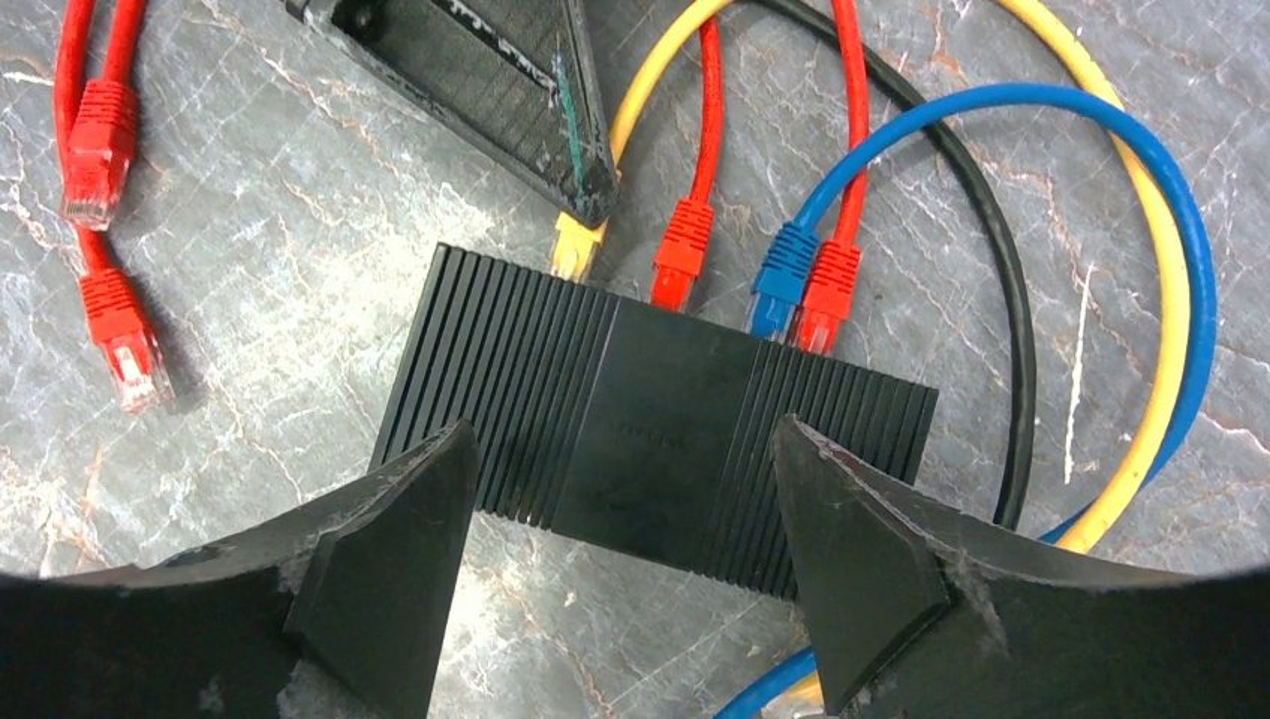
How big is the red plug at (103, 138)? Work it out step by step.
Physical size ~ 4.4 cm
Edges: (76, 224), (122, 83)
Size in pixels = sqrt((122 - 76)**2 + (224 - 83)**2) = 148 px
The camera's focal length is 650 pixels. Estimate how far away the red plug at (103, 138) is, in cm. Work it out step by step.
Depth = focal length * physical size / size in pixels = 650 * 4.4 / 148 = 19.3 cm
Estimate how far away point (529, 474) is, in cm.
17.1
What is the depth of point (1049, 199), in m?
0.20
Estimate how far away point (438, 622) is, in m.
0.12
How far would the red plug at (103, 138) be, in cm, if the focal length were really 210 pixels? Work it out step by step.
Depth = focal length * physical size / size in pixels = 210 * 4.4 / 148 = 6.2 cm
